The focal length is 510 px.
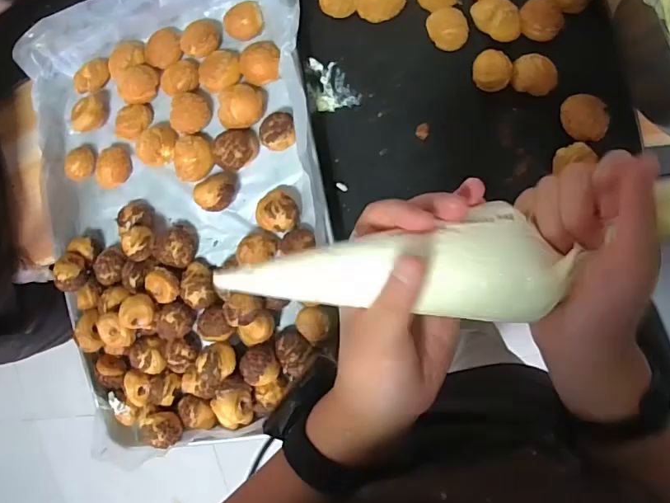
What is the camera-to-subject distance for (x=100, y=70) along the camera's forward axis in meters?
0.663

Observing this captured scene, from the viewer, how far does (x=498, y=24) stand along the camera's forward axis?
0.562 m

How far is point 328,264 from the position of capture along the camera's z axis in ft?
0.827

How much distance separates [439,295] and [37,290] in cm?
80.6

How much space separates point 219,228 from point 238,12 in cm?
29.3

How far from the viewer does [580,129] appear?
556 millimetres

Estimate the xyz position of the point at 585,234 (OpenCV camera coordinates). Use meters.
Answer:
(0.130, -0.011, 0.241)

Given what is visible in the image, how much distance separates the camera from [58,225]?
0.673 m

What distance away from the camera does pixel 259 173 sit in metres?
0.660

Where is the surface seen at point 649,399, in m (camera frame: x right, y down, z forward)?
(0.195, 0.090, 0.262)

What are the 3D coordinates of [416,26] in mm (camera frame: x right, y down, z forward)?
(97, -292, 605)

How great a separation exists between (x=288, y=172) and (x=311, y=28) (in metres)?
0.199

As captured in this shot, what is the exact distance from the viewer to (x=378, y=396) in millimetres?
267

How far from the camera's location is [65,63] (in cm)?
66.8

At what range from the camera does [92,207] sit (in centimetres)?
69.4
